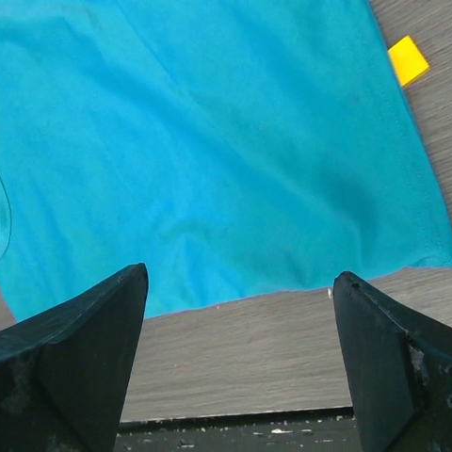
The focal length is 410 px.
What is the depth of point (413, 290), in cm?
29.2
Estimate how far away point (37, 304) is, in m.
0.521
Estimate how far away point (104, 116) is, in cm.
40.2
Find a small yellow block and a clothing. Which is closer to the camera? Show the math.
Small yellow block: at (409, 61), depth ~ 25.7 cm
Clothing: at (181, 137), depth ~ 35.9 cm
Compare the depths: 25.7 < 35.9
Answer: small yellow block
